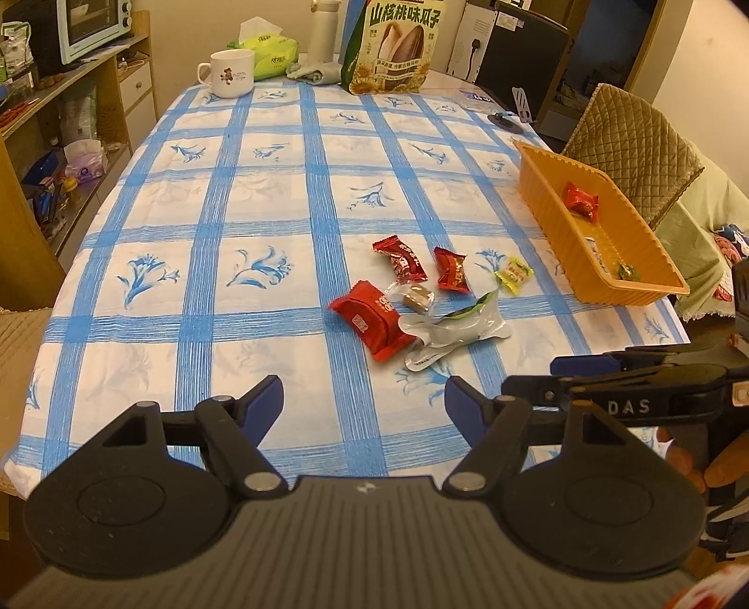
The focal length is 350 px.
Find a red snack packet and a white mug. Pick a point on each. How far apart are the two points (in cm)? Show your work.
Red snack packet: pixel (365, 307), depth ≈ 26.5 cm
White mug: pixel (232, 68), depth ≈ 48.9 cm
Gap in the image plane ≈ 47.2 cm
Depth gap = 48.9 − 26.5 = 22.4 cm
Straight-line distance = √(gap in the image plane² + depth gap²) = √(47.2² + 22.4²) = 52.2 cm
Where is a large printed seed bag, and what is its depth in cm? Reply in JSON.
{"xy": [393, 39], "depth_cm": 53.9}
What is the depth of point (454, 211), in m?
0.407
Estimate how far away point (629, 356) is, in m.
0.190
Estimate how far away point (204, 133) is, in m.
0.444
